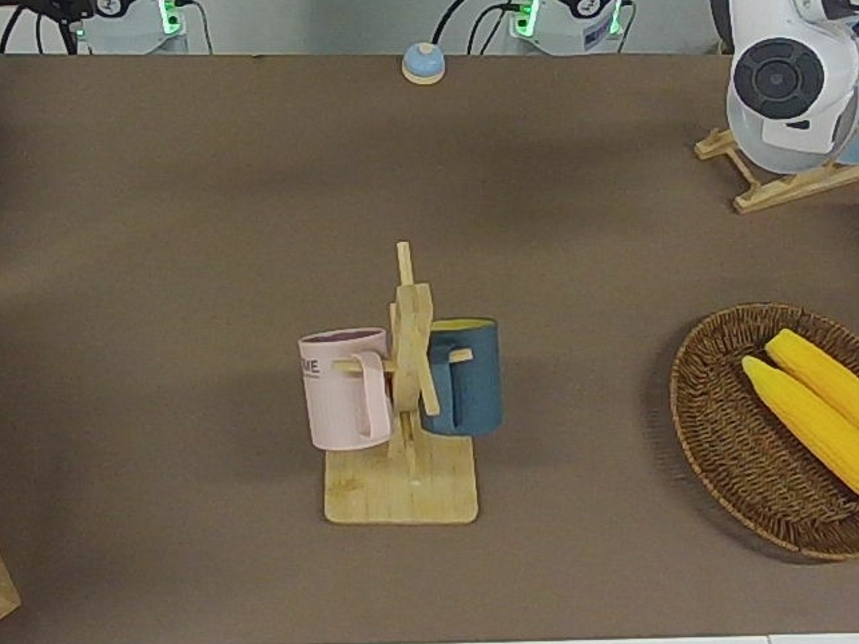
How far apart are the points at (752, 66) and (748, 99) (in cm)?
3.0
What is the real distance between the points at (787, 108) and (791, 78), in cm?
2.7
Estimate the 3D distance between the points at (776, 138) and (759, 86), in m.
0.169
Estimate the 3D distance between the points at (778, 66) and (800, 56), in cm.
1.8
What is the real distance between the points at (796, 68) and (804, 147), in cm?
18.3
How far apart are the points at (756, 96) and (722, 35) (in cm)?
8.1
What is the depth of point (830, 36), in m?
0.709
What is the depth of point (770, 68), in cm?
68.8
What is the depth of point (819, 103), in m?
0.688
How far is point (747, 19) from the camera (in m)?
0.709
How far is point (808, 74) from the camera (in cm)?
67.5
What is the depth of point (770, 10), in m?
0.693
